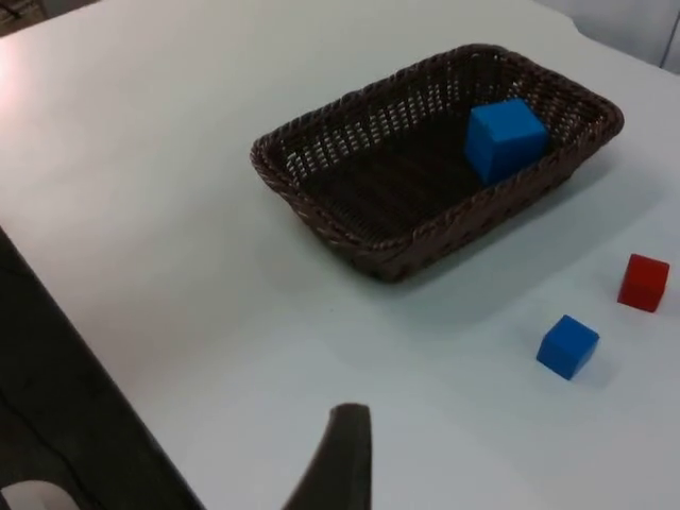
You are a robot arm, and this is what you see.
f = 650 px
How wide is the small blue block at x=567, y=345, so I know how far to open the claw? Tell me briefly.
About 33 millimetres, judging by the image.

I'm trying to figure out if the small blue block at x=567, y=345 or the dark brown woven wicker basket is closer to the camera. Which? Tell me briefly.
The nearer one is the small blue block.

